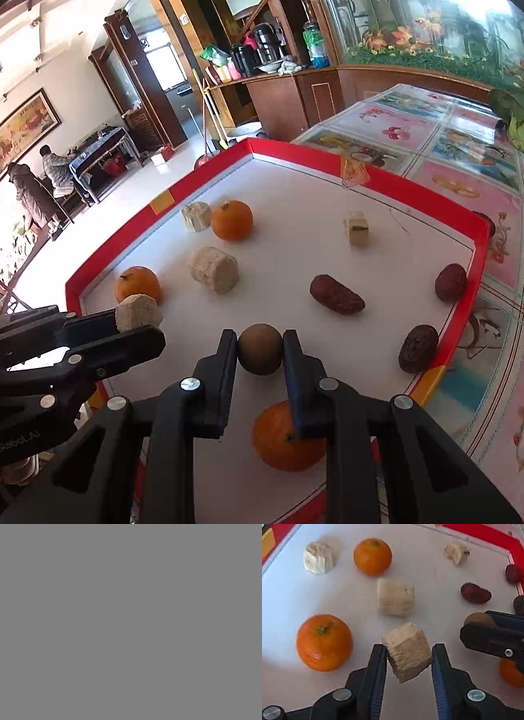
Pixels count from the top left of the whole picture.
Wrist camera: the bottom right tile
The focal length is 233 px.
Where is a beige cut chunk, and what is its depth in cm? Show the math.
Position in the image: (407, 652)
Endpoints: (398, 627), (418, 674)
Span in pixels = √((418 − 398)² + (674 − 627)²) = 51 px
Physical span ≈ 2.6 cm
Depth = focal length × physical span / span in pixels = 233 × 2.6 / 51 = 11.9 cm
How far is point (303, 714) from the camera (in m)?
0.068
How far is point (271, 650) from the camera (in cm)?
13.4
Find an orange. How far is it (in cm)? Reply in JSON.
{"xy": [324, 642], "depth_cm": 11.9}
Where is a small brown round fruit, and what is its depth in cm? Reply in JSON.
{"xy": [480, 617], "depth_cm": 16.6}
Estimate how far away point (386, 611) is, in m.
0.165
